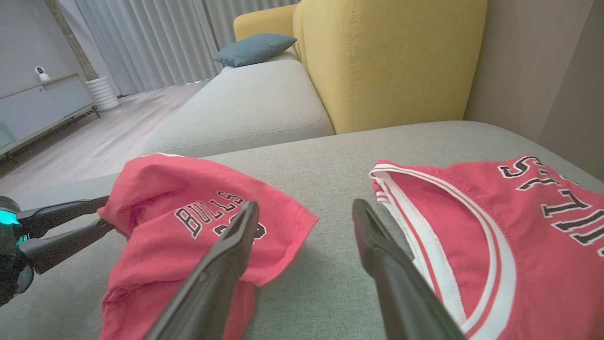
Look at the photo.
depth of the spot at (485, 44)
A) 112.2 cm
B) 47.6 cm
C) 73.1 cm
B)
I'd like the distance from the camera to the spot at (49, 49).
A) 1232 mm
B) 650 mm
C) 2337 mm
C)
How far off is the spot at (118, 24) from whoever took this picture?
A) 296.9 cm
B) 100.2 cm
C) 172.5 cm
A)
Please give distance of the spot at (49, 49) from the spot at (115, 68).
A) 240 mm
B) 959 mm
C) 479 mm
B)
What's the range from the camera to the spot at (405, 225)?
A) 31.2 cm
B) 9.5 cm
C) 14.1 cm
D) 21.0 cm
D)
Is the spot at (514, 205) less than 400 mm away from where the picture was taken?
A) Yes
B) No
A)
